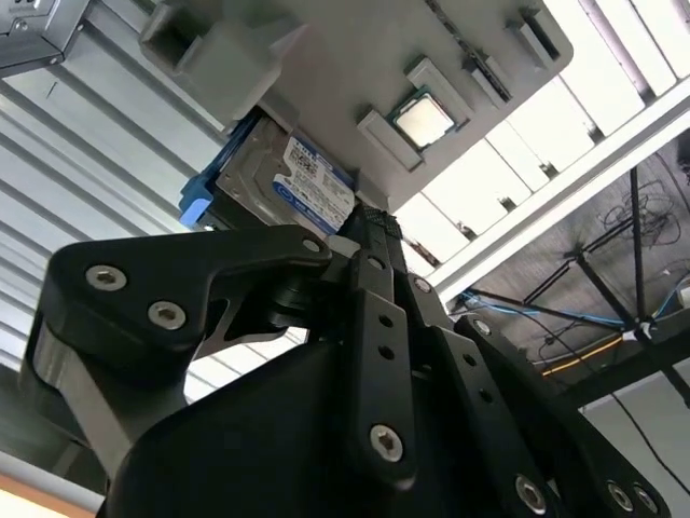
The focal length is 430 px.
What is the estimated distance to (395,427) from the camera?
0.067m

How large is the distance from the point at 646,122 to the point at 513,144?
0.315ft

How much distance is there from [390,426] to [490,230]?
325mm

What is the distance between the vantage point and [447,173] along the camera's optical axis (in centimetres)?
34.0

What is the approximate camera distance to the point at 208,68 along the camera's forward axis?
0.538 feet

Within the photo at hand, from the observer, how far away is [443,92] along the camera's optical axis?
290 millimetres

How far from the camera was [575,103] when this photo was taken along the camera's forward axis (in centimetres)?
30.9

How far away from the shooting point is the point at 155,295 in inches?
2.96

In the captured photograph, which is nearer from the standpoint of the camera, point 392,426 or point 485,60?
point 392,426

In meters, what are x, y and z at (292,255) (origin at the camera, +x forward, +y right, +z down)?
(0.104, -0.012, 0.000)

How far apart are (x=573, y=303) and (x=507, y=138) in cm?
131.3

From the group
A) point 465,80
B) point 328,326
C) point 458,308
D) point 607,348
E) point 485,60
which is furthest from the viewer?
point 607,348

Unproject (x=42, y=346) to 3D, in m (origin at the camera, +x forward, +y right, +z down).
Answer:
(0.075, -0.053, 0.016)

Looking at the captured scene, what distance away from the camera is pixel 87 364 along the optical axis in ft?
0.229

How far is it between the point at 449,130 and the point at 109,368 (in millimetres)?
280

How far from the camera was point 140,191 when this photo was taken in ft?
1.160

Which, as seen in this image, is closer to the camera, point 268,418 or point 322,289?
point 268,418

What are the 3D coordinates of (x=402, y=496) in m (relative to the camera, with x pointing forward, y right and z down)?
(0.061, 0.009, 0.034)

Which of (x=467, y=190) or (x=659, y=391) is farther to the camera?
(x=659, y=391)

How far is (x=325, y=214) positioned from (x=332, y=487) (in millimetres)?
191

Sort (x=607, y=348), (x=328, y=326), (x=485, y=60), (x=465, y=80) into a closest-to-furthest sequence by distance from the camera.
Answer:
(x=328, y=326), (x=485, y=60), (x=465, y=80), (x=607, y=348)

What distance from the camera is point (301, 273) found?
0.106 m

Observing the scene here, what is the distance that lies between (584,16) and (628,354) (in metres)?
1.620
